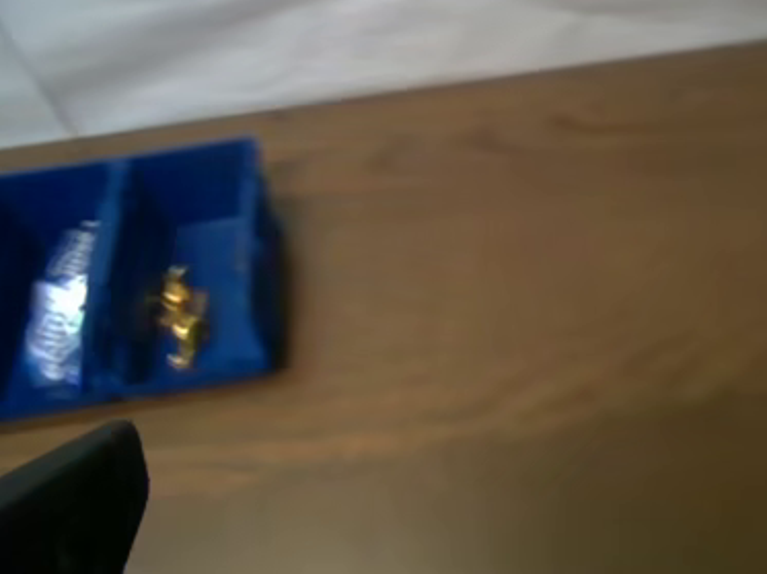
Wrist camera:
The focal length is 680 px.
the tray located at (x=258, y=284) forward distance from tips along the tool axis:
29 centimetres
the tray located at (x=258, y=284) lateral side vs the fingertips:
left
